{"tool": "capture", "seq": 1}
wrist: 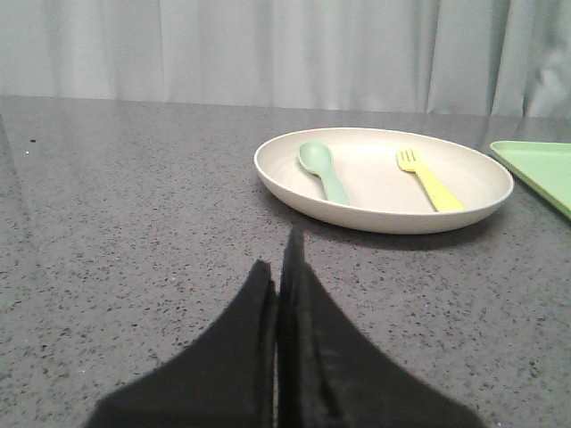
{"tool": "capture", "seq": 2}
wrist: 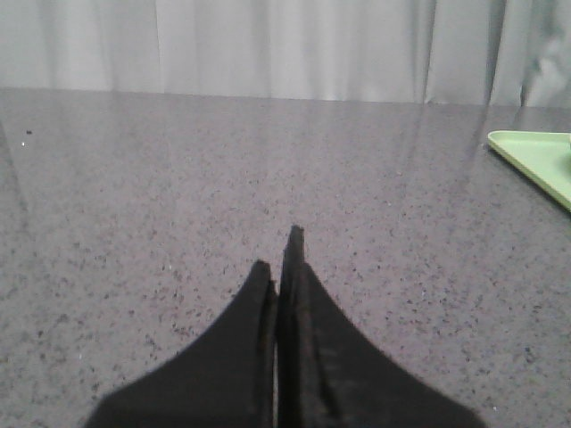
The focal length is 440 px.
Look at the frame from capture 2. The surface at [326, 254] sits 29 centimetres from the camera.
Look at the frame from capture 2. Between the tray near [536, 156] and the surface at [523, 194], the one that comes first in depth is the surface at [523, 194].
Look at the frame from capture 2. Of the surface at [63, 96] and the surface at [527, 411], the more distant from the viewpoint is the surface at [63, 96].
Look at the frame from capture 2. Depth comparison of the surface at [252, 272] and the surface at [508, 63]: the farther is the surface at [508, 63].
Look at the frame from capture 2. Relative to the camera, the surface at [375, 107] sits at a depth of 70 centimetres.
